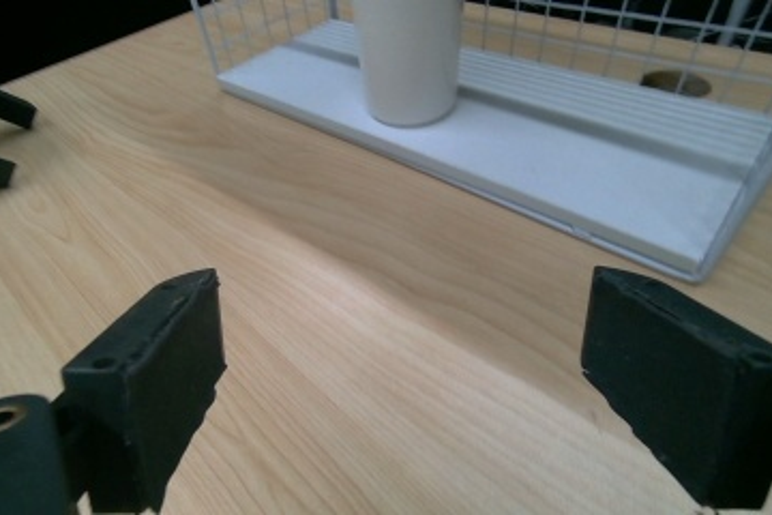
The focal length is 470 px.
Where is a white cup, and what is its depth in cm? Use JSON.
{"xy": [408, 28], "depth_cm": 27.3}
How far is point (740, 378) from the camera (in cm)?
6.2
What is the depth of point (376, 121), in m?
0.33
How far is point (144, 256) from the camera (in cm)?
28.1
